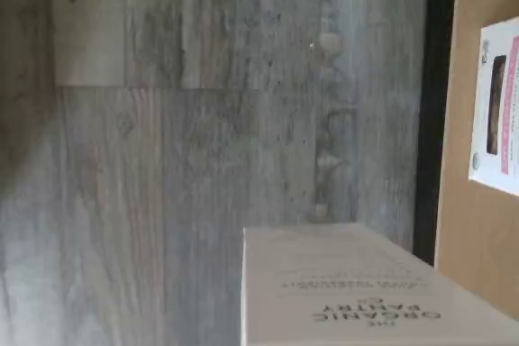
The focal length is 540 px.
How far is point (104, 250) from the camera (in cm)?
51.6
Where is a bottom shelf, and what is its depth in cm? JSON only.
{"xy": [465, 133], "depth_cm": 43.5}
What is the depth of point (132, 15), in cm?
48.7
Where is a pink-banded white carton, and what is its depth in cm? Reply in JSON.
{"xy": [496, 116], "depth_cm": 38.7}
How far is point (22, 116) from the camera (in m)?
0.498
